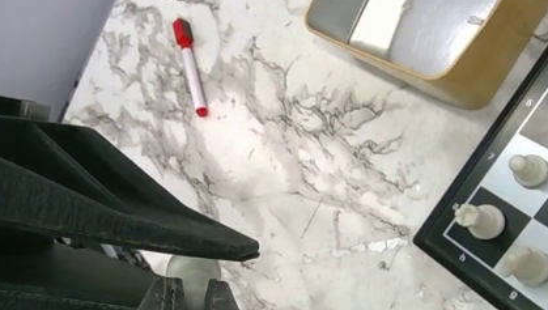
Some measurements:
Q: depth from camera for the surface at <212, 230>
Measure in millimetres.
A: Maybe 156 millimetres.
Q: Quick one: depth of the gold tray at <498, 46> in millimetres?
A: 313 millimetres from the camera.
Q: Tell which is farther away: the surface at <190, 259> or the red marker at <190, 67>.
A: The red marker at <190, 67> is deeper.
Q: How far away does the surface at <493, 140> sit from the point where this was shot in millimetres?
A: The camera is 314 millimetres from the surface at <493, 140>.
Q: Next: the surface at <101, 149> or the surface at <538, 105>, which is closer to the camera?
A: The surface at <101, 149> is closer to the camera.
Q: How much distance separates the camera from the surface at <438, 13> in millimetres?
A: 369 millimetres from the camera.
Q: Say whether the surface at <463, 288> is located less than 230 millimetres from the camera that shot this. Reply YES or NO.
A: NO
